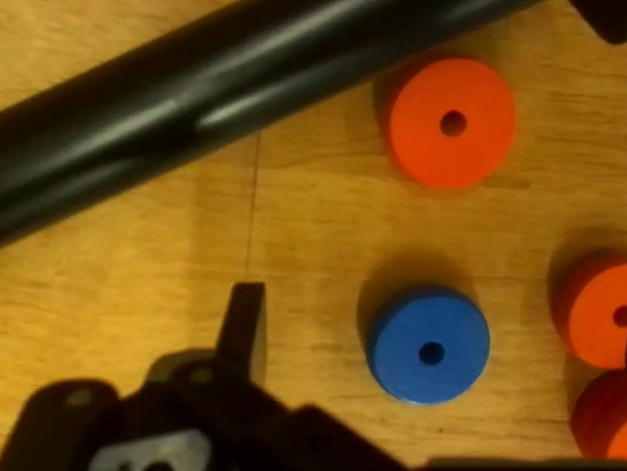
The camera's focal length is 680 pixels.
> So how far away from us is the point at (x=160, y=297) in this picture? (Unit: inches)
7.9
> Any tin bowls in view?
No.
> Given the point at (x=16, y=460) and the point at (x=277, y=315), return the one closer to the camera.
point at (x=16, y=460)
